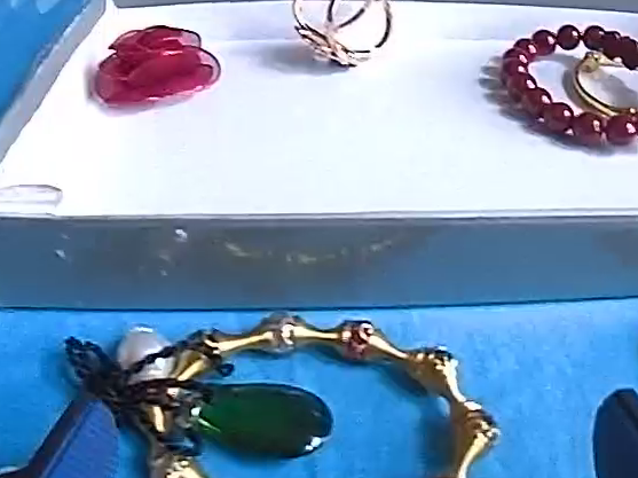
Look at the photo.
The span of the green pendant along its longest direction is 3cm.
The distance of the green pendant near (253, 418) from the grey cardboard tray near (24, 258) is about 7cm.
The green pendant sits 15cm from the camera.
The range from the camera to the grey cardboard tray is 16cm.
